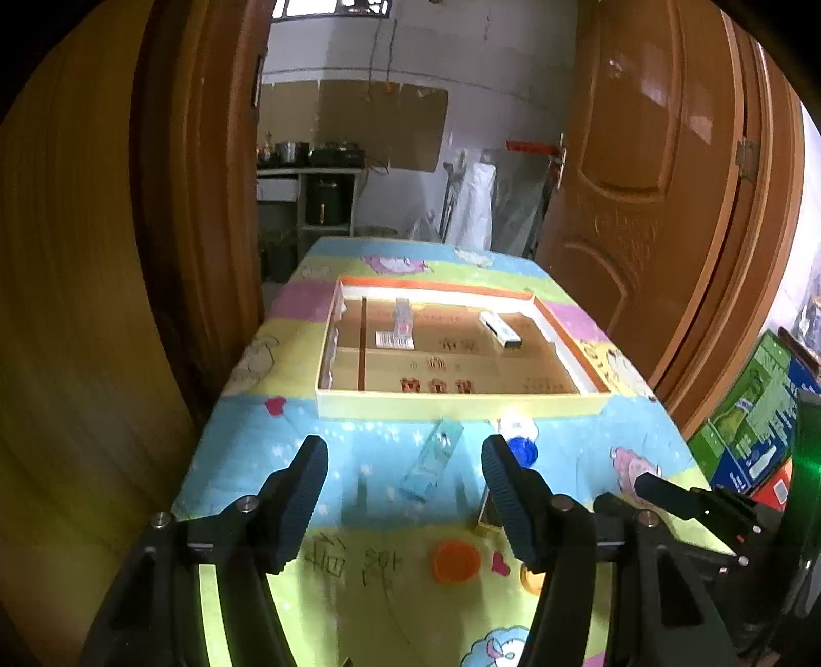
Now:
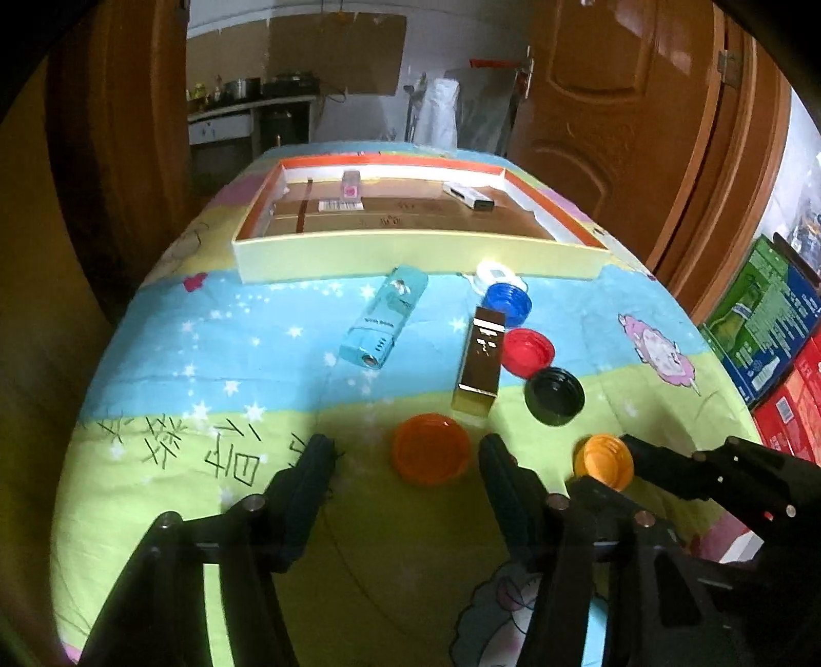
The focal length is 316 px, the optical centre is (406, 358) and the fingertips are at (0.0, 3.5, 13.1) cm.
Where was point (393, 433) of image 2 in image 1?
[434, 550]
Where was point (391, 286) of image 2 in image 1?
[437, 439]
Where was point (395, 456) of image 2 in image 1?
[434, 565]
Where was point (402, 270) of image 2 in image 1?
[445, 423]
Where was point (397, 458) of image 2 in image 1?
[435, 566]
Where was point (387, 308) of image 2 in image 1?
[433, 458]
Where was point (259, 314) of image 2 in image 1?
[336, 450]
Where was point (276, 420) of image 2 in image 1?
[355, 536]
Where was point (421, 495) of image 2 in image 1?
[448, 590]
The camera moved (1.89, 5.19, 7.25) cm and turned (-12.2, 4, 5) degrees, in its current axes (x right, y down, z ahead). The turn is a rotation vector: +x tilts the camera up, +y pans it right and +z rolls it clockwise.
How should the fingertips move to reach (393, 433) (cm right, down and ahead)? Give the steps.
Same point in image 1: (434, 550)
Lens distortion: too large to triangulate
Estimated depth ≈ 13.2 cm
Right of the camera = (x - centre x) · depth / focal length = (393 - 406) · 13.2 / 316 = -0.5 cm
Down from the camera = (y - centre y) · depth / focal length = (433 - 358) · 13.2 / 316 = 3.1 cm
From the fingertips = (right, down, depth) - fingertips = (-0.5, 3.1, 13.2) - (0.0, 3.5, 13.1) = (-0.5, -0.4, 0.1) cm
Between the fingers? yes
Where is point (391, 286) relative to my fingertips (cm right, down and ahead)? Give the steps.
Same point in image 1: (437, 439)
Lens distortion: small
Without the rotation = (437, 439) rotated by (12.2, -4, -5) degrees = (418, 368)
Disparity in y = 368 - 286 = 82 px
Pixels from centre = 368 - 358 = 10 px
Depth = (focal length · move down - pixels from centre · move ahead) / disparity = (316 · 5.19 - 10 · 7.25) / 82 = (1640.04 - 72.5) / 82 = 1567.54 / 82 = 19.1 cm
Right of the camera = (x - centre x) · depth / focal length = (391 - 406) · 19.1 / 316 = -0.9 cm
Down from the camera = (y - centre y) · depth / focal length = (286 - 358) · 19.1 / 316 = -4.4 cm
From the fingertips = (right, down, depth) - fingertips = (-0.9, -4.4, 19.1) - (0.0, 3.5, 13.1) = (-0.9, -7.9, 6.0) cm
Between the fingers? no
